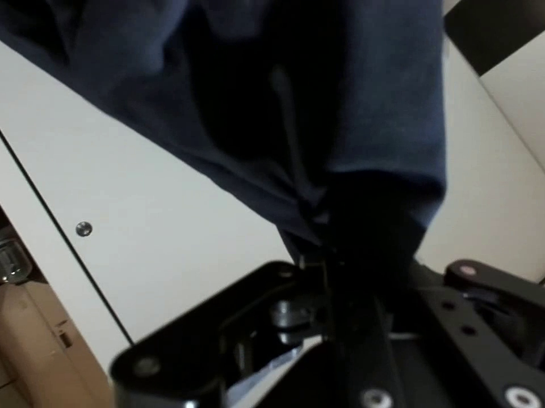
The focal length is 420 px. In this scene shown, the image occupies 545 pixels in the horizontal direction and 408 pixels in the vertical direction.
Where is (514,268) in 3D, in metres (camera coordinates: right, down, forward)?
(1.167, 0.315, 2.007)

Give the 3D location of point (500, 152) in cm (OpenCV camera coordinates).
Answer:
(116.3, -26.5, 212.2)

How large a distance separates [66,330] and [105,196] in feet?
12.278

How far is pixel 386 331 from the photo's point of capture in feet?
0.299

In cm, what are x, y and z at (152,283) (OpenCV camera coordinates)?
(-48.0, 31.9, 166.5)

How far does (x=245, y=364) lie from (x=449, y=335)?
0.051 m

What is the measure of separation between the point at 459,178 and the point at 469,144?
0.197 m

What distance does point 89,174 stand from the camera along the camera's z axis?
67.62 inches

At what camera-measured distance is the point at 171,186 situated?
176.9 centimetres

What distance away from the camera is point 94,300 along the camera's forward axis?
160.6 cm

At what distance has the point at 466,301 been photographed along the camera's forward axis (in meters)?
0.104

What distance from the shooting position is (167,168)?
1782 millimetres

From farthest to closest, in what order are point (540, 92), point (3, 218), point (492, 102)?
point (492, 102) > point (540, 92) > point (3, 218)

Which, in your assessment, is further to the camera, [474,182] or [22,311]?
[22,311]

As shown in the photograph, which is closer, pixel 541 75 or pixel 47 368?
pixel 541 75

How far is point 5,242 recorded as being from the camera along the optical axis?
1764mm

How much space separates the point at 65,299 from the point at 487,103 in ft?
7.152

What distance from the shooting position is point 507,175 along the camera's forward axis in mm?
2103

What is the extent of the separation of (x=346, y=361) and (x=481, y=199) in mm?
2213

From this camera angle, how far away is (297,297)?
0.119 metres

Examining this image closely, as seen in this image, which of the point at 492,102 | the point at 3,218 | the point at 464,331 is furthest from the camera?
the point at 492,102

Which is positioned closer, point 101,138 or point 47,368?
point 101,138

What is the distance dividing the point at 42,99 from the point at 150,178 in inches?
21.89
